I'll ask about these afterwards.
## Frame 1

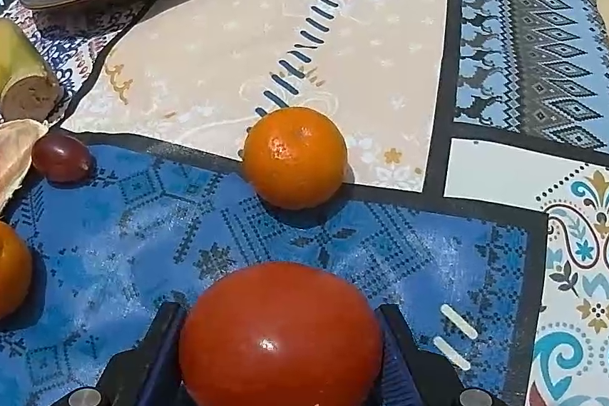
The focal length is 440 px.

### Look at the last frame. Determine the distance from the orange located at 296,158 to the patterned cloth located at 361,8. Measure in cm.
approximately 11.2 cm

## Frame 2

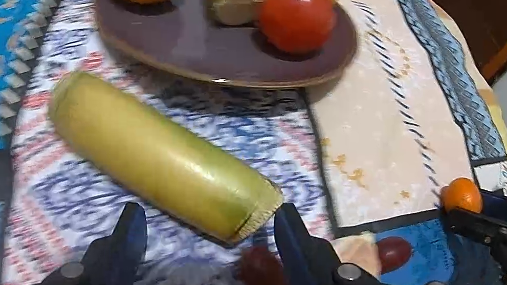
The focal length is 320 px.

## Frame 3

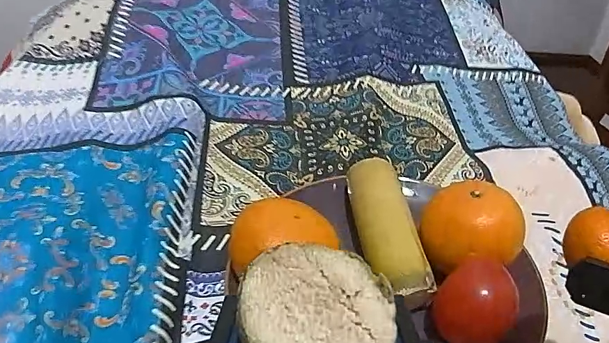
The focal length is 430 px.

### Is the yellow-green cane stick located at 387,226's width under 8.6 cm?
yep

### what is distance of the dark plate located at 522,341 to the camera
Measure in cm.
approximately 21.4 cm

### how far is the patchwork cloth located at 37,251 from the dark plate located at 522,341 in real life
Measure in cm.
approximately 29.2 cm

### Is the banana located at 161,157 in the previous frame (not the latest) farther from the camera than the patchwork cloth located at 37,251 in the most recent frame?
nope

